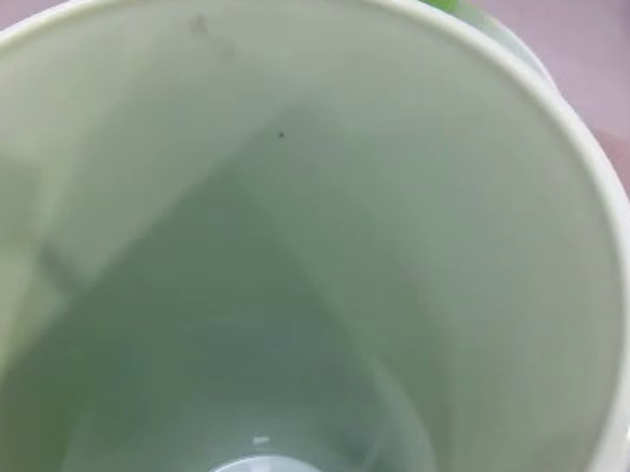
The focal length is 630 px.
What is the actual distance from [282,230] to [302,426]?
6.3 cm

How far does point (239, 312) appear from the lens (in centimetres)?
14.3

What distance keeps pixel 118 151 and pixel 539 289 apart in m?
0.078

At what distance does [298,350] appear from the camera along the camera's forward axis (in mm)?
150

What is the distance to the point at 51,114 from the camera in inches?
4.08

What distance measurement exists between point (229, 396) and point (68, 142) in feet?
0.269

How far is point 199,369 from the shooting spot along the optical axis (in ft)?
0.495

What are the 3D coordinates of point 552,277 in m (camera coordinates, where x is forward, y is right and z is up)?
(0.089, 0.036, -0.005)

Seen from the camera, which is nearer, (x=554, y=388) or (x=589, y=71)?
(x=554, y=388)

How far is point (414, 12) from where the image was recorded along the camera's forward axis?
98mm

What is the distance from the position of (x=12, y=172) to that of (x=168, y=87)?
32mm

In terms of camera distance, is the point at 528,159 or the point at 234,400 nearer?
the point at 528,159

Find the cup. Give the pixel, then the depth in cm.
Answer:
(203, 329), 14.4 cm

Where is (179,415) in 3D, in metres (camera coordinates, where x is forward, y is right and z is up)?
(0.155, -0.035, -0.046)

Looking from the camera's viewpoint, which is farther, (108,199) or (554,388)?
(108,199)

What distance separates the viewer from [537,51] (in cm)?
213.5

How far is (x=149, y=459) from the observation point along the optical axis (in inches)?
5.96

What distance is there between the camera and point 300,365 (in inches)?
6.01
